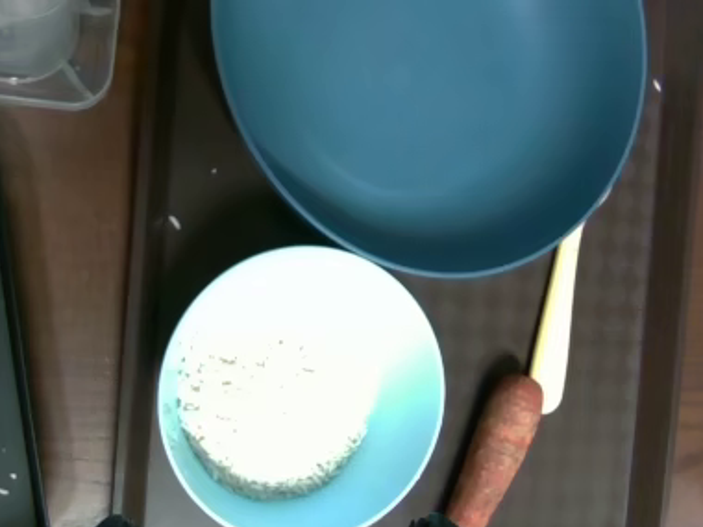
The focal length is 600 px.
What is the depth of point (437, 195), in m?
0.297
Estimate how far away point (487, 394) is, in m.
0.312
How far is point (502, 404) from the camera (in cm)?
29.2
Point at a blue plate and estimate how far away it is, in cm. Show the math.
Pixel: (437, 113)
Endpoints: (245, 138), (631, 138)
Span in pixels = 631 - 245 = 386 px
Actual span ~ 17.4 cm
Distance = focal length * actual span / span in pixels = 600 * 17.4 / 386 = 27.0 cm
